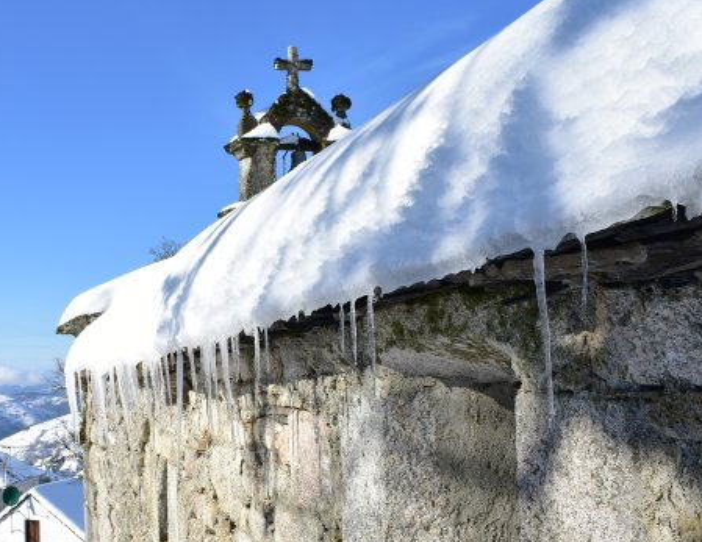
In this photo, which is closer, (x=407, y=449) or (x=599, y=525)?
(x=599, y=525)

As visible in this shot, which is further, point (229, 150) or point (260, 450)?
point (229, 150)

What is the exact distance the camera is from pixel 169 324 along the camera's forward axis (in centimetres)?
228

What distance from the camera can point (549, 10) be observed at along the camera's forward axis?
1.22 meters

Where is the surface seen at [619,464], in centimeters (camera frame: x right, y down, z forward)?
(37, 27, 108)

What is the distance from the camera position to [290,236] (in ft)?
5.24

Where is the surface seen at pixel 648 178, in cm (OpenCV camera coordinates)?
(31, -10, 83)

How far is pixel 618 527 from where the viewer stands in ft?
3.56

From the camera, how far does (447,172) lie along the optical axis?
1.12 m

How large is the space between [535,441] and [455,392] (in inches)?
14.0

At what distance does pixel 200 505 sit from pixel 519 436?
182 centimetres

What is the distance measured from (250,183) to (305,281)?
22.6 feet

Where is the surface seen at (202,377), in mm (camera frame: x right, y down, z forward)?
(-525, 376, 2747)

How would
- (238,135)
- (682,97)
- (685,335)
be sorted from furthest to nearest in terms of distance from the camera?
1. (238,135)
2. (685,335)
3. (682,97)

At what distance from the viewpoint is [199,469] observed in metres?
2.83

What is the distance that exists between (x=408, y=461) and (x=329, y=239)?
49cm

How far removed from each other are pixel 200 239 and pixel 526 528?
202cm

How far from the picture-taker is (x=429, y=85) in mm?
1546

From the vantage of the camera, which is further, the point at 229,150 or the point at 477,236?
the point at 229,150

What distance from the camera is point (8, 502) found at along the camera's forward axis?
2085 cm

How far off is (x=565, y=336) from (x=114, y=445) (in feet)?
11.1

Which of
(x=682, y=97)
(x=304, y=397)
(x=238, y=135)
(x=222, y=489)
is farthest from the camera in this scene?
(x=238, y=135)

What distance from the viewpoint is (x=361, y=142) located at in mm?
1624
